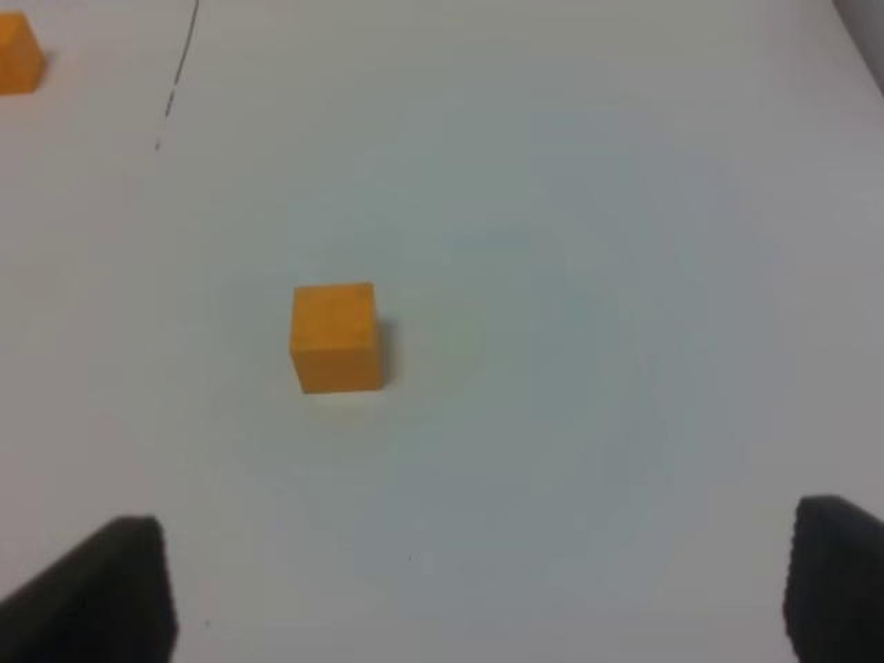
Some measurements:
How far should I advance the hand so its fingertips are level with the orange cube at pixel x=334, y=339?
24.9 cm

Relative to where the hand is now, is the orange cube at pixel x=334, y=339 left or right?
Left

